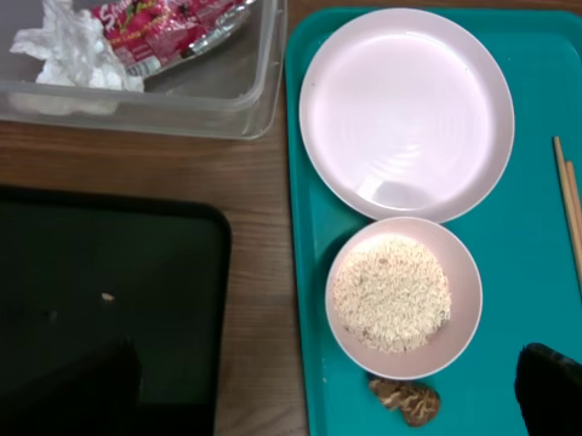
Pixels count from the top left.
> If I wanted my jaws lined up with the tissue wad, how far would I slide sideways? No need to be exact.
Left: 0.18 m.
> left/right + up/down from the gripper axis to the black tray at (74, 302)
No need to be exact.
Left: 0.20 m / down: 0.12 m.
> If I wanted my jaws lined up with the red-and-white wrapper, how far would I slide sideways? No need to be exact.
Left: 0.12 m.
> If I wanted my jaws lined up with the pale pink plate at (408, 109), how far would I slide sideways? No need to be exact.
Right: 0.07 m.
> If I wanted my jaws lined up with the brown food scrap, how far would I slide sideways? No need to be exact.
Right: 0.06 m.
